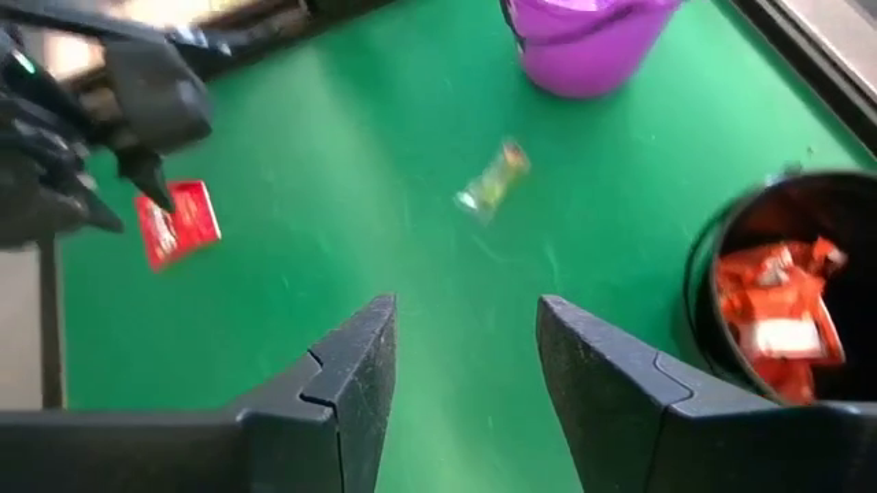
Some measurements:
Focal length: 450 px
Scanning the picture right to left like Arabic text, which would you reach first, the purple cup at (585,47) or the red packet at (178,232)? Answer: The purple cup.
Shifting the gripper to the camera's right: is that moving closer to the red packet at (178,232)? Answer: No.
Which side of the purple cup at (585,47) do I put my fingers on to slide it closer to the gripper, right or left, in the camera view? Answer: Right.
